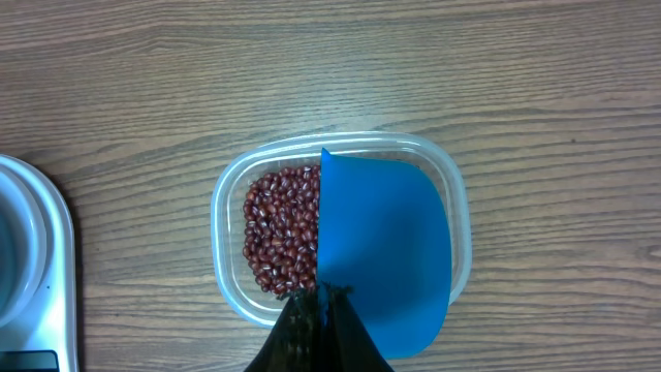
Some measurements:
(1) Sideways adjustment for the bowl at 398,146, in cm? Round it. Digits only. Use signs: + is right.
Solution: 4
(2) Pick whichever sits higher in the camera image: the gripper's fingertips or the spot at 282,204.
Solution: the spot at 282,204
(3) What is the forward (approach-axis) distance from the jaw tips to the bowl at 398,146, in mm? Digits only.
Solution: 130
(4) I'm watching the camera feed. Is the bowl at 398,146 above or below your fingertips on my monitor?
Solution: above
